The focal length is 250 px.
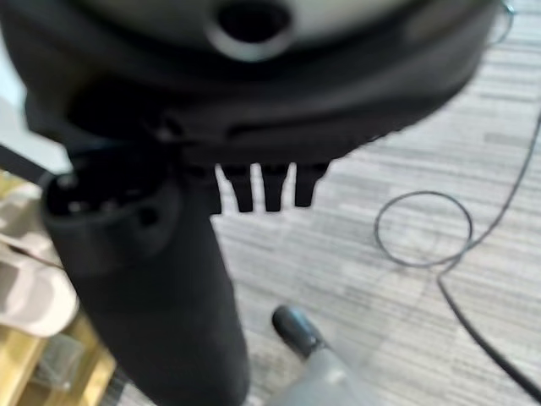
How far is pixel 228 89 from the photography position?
4.6 cm

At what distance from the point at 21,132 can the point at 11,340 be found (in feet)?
0.98

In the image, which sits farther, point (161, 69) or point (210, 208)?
point (210, 208)

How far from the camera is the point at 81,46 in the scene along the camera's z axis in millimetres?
42

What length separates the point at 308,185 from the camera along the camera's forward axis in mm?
113

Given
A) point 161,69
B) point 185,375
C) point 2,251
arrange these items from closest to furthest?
1. point 161,69
2. point 185,375
3. point 2,251

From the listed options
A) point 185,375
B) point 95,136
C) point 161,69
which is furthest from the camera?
point 185,375

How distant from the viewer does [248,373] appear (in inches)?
4.60

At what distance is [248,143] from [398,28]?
0.04 m

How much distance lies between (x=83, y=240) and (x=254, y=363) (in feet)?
1.85

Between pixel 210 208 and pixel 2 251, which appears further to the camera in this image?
pixel 2 251

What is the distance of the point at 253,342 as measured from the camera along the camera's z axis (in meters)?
0.55

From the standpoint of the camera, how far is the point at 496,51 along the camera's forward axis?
2.015 ft

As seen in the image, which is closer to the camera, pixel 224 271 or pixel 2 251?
pixel 224 271

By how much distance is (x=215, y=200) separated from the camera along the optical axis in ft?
0.29

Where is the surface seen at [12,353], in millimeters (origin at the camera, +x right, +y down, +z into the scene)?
(-365, 204, 350)

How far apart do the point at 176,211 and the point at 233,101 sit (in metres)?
0.04

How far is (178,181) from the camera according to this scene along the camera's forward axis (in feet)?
0.24

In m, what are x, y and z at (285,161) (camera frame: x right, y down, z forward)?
(0.004, -0.014, 0.070)

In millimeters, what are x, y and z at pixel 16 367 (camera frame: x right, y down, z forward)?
(-350, 218, 341)

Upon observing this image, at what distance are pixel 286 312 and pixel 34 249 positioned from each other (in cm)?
44.5

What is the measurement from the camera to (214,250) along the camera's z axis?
87 mm

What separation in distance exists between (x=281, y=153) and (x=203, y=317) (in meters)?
0.06
